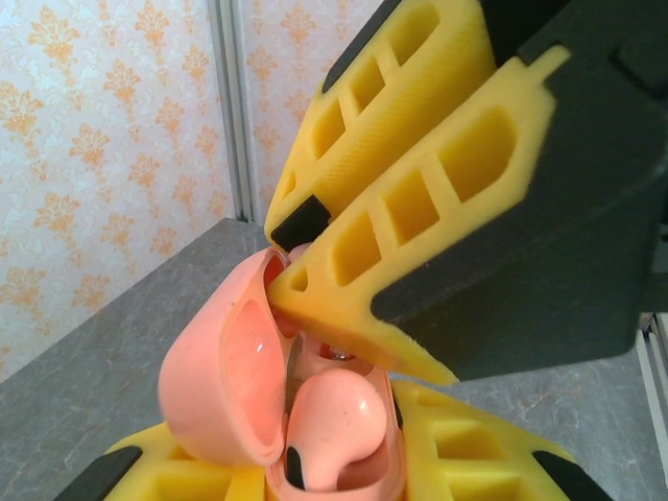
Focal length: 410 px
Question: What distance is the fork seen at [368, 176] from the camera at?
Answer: Can't see any fork.

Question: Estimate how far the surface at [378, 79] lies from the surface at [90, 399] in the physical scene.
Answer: About 520 mm.

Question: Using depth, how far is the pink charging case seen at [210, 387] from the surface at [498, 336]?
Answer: About 42 mm.

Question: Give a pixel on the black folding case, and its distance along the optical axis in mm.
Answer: Not in the image.

